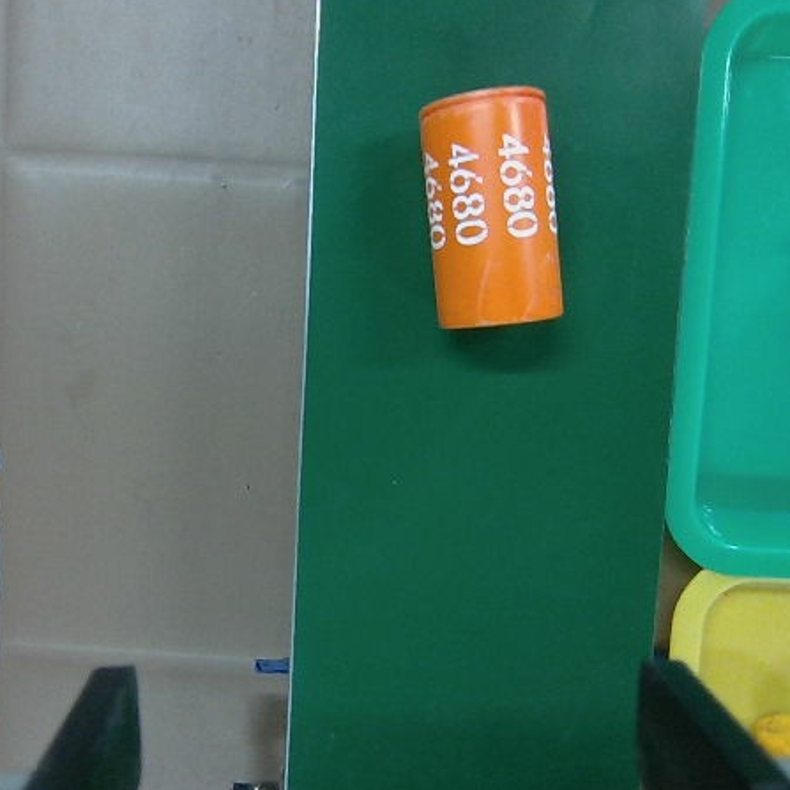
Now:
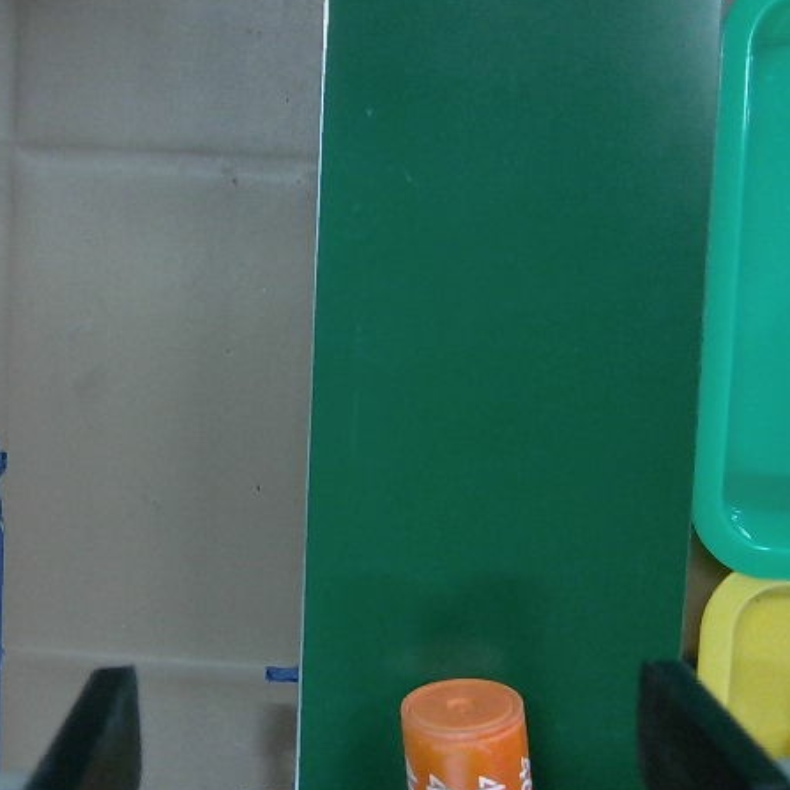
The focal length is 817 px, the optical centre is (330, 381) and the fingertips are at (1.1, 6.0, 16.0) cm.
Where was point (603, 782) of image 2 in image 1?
[580, 771]
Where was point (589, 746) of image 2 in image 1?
[567, 738]
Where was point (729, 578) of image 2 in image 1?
[699, 575]
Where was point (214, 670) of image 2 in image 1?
[205, 663]
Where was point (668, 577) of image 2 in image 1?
[643, 577]
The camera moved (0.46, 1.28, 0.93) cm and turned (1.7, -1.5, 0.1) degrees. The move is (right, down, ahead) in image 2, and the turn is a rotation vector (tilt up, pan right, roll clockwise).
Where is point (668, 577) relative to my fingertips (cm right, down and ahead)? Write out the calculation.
Match in image 1: (643, 577)
Lens distortion: small
With the camera's turn undone = (643, 577) rotated by (-1.7, 1.5, -0.1) degrees = (671, 604)
Shift in y = 604 - 577 = 27 px
Pixels from centre = 604 - 381 = 223 px
Depth = (focal length * move down - pixels from centre * move ahead) / shift = (817 * 1.28 - 223 * 0.93) / 27 = (1045.76 - 207.39) / 27 = 838.37 / 27 = 31.1 cm
Right of the camera = (x - centre x) * depth / focal length = (668 - 330) * 31.1 / 817 = 12.9 cm
Down from the camera = (y - centre y) * depth / focal length = (577 - 381) * 31.1 / 817 = 7.5 cm
From the fingertips = (right, down, depth) - fingertips = (12.9, 7.5, 31.1) - (1.1, 6.0, 16.0) = (11.8, 1.5, 15.1) cm
If I closed now, would that point be between the fingertips? no
